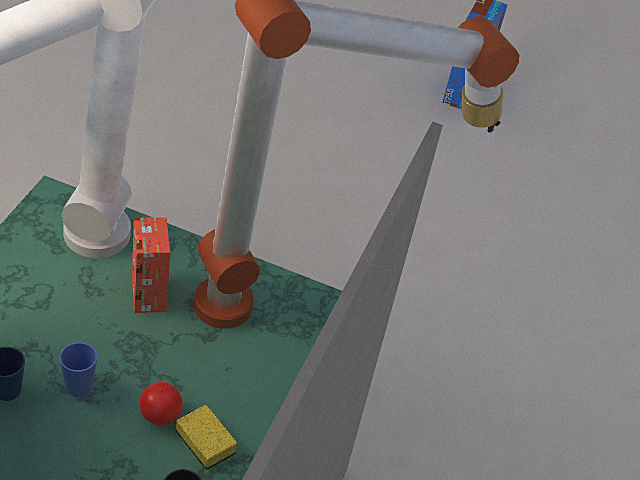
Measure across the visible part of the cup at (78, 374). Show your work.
True size ≈ 10.2 cm
Endpoints: (78, 342), (78, 396)
Size in pixels = 396 - 342 = 54 px
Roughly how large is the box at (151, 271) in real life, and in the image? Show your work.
True size ≈ 19.7 cm
Endpoints: (151, 218), (151, 312)
Size in pixels = 312 - 218 = 94 px
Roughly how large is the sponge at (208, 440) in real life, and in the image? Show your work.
True size ≈ 10.7 cm
Endpoints: (188, 414), (223, 459)
Size in pixels = √((223 - 188)² + (459 - 414)²) = 57 px
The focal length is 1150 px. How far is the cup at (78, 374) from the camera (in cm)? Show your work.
Depth = focal length × true size / size in pixels = 1150 × 10.2 / 54 = 217.2 cm
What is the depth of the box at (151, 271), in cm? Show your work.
Depth = focal length × true size / size in pixels = 1150 × 19.7 / 94 = 241.0 cm
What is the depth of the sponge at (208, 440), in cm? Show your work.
Depth = focal length × true size / size in pixels = 1150 × 10.7 / 57 = 215.9 cm
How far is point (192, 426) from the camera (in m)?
2.104
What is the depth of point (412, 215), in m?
2.142
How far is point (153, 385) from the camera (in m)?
2.117
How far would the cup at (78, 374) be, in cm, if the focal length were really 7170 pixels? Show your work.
Depth = focal length × true size / size in pixels = 7170 × 10.2 / 54 = 1354.3 cm
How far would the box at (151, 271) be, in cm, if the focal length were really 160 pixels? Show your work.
Depth = focal length × true size / size in pixels = 160 × 19.7 / 94 = 33.5 cm
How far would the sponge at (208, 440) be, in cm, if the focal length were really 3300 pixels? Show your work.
Depth = focal length × true size / size in pixels = 3300 × 10.7 / 57 = 619.5 cm
